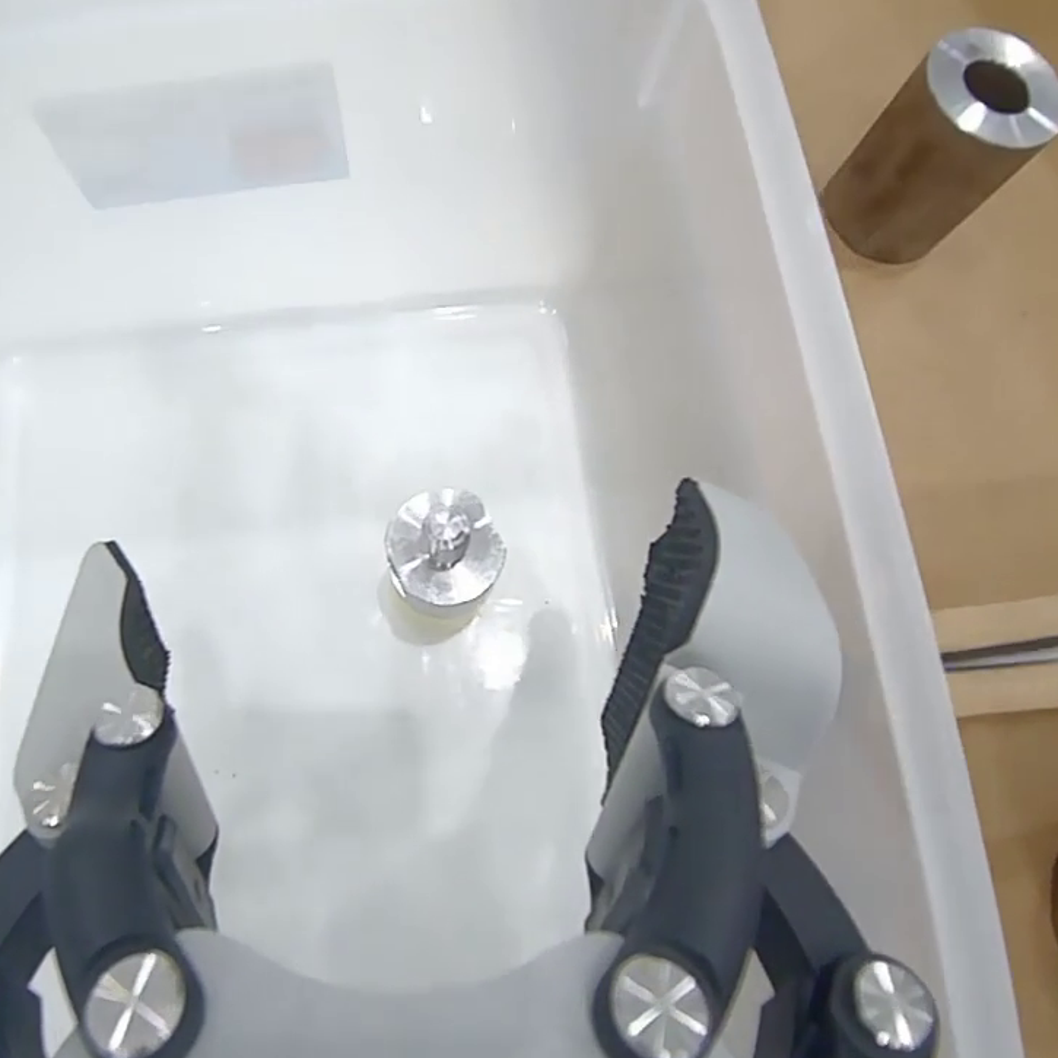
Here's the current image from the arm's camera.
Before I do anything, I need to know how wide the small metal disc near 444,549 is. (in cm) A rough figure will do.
2 centimetres.
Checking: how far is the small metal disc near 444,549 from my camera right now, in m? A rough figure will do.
0.14 metres.
